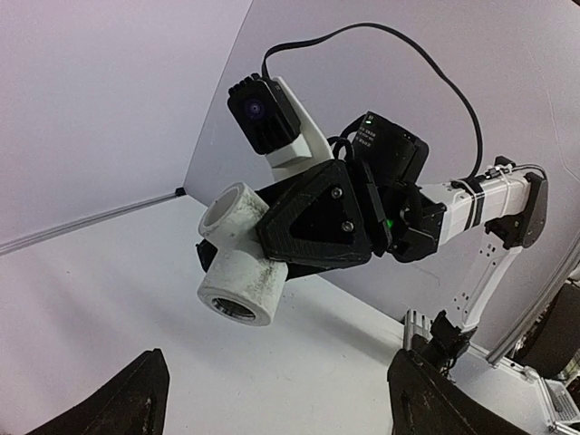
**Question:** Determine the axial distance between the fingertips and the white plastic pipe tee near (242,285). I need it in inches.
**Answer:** Approximately 1.6 inches.

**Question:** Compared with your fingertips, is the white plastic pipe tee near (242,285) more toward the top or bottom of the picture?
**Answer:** The white plastic pipe tee near (242,285) is closer to the top edge than the fingertips.

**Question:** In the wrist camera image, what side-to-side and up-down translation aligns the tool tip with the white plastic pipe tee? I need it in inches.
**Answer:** Just 0.7 inches left and 0.1 inches up.

